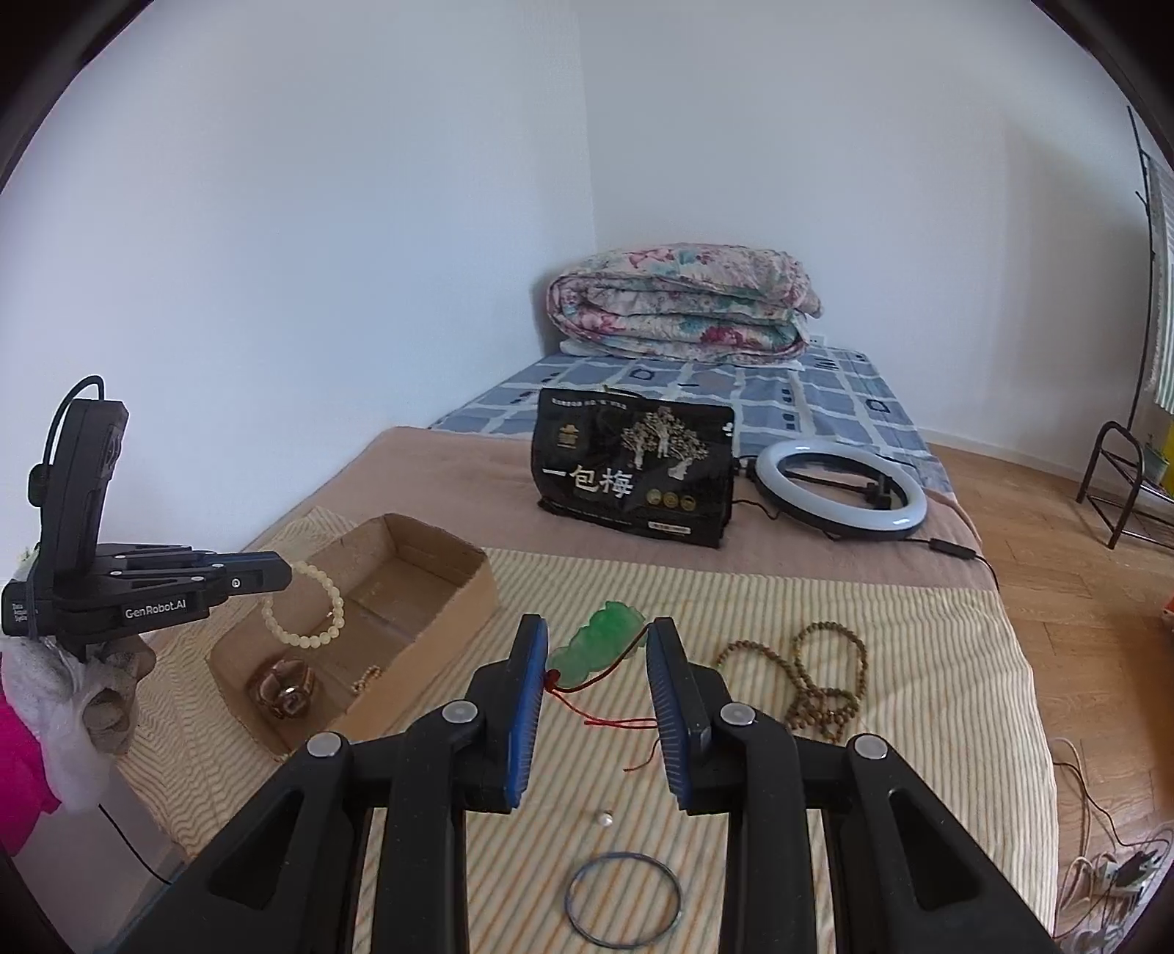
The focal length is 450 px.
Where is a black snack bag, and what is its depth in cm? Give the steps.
Location: (632, 478)
Opposite edges: (624, 531), (642, 396)
Size in the image = √((642 - 624)² + (531 - 396)²) = 136 px
Real size ≈ 15.2 cm
Depth = focal length × real size / size in the image = 450 × 15.2 / 136 = 50.3 cm
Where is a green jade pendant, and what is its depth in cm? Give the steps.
Location: (599, 646)
Opposite edges: (579, 627), (614, 665)
Size in the image = √((614 - 579)² + (665 - 627)²) = 52 px
Real size ≈ 1.5 cm
Depth = focal length × real size / size in the image = 450 × 1.5 / 52 = 13.0 cm
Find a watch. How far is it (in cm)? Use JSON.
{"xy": [283, 694], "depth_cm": 29.4}
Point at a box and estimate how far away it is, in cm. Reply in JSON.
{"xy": [470, 588], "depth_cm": 36.3}
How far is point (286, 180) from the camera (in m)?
0.432
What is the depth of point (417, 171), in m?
0.668
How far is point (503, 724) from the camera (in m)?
0.073
